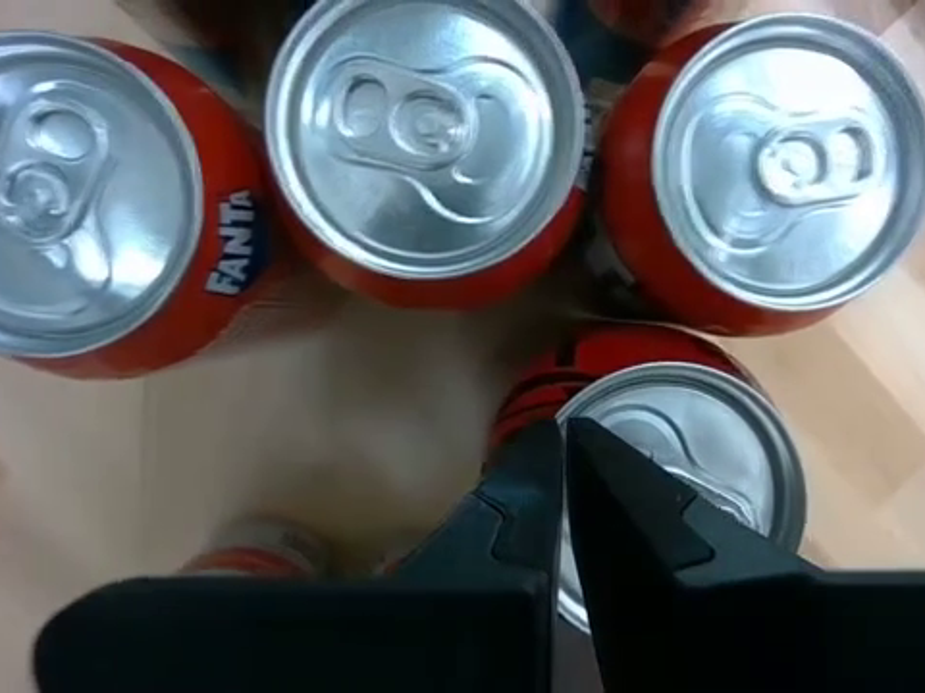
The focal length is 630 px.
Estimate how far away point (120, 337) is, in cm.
11.0
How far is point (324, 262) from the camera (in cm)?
11.8
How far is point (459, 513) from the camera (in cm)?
7.0
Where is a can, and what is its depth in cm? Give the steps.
Location: (426, 126)
Edges: (270, 154), (581, 154)
Size in the image = 581 - 270 = 311 px
Physical size ≈ 5.4 cm
Distance = focal length · physical size / size in the image = 630 · 5.4 / 311 = 10.9 cm
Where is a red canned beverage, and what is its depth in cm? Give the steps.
Location: (97, 258)
Edges: (114, 43), (114, 376)
Size in the image = 376 - 43 = 333 px
Physical size ≈ 5.9 cm
Distance = focal length · physical size / size in the image = 630 · 5.9 / 333 = 11.2 cm
